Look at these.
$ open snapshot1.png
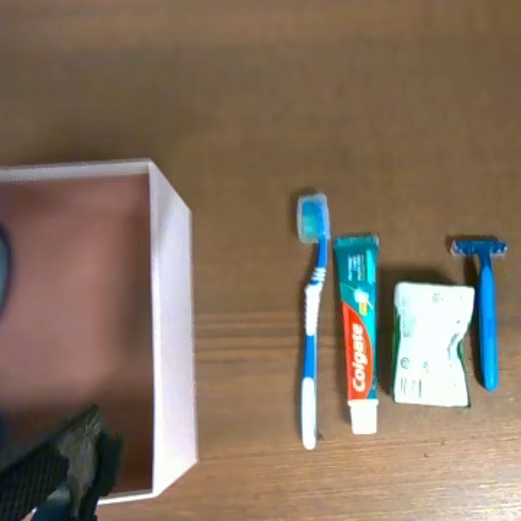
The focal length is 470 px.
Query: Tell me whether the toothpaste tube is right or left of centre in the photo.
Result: right
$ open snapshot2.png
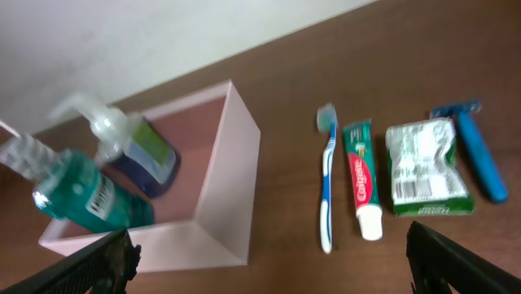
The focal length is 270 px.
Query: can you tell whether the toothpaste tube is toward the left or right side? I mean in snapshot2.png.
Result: right
